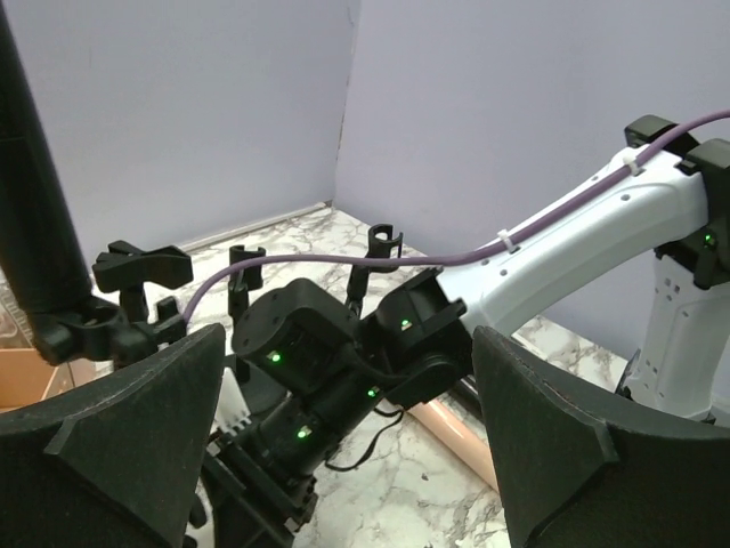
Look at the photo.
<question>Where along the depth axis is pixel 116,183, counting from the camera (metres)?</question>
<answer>roughly 0.694 m</answer>
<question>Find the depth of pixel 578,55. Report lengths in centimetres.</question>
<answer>roughly 69.5 cm</answer>
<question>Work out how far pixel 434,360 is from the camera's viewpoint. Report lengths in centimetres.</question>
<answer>roughly 30.6 cm</answer>
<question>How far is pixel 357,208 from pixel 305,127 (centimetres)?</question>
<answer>roughly 23.4 cm</answer>
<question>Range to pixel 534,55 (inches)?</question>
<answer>roughly 29.0 in</answer>
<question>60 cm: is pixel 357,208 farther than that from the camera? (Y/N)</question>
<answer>Y</answer>
